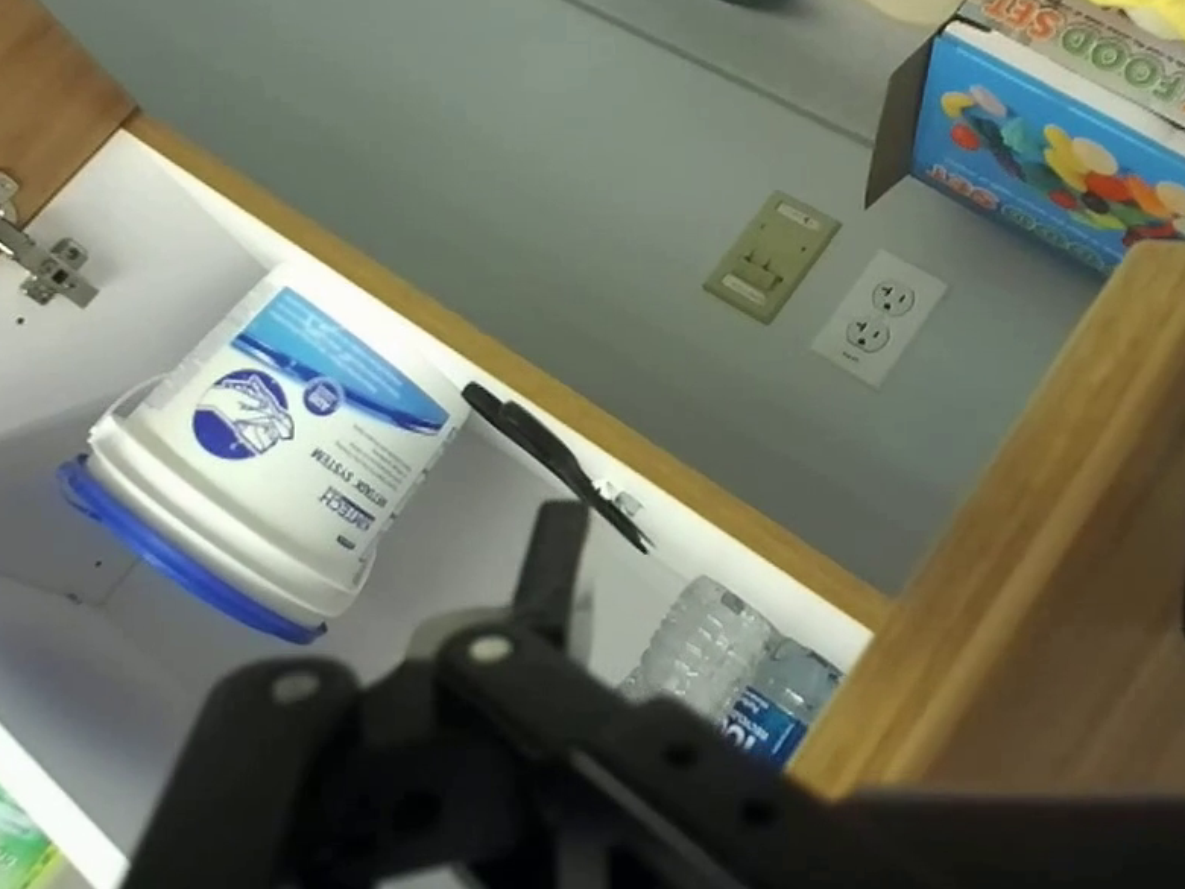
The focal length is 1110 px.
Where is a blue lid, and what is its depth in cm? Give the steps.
Location: (96, 505)
Edges: (58, 468), (305, 643)
Size in pixels = √((305 - 58)² + (643 - 468)²) = 303 px
Actual size ≈ 18.1 cm
Depth = focal length · actual size / size in pixels = 1110 · 18.1 / 303 = 66.3 cm
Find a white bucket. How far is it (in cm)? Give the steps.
Location: (266, 459)
Edges: (176, 579), (371, 301)
Size in pixels = √((371 - 176)² + (579 - 301)²) = 340 px
Actual size ≈ 19.6 cm
Depth = focal length · actual size / size in pixels = 1110 · 19.6 / 340 = 64.0 cm
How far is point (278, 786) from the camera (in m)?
0.094
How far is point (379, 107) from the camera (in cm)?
112.0
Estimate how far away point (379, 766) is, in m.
0.111
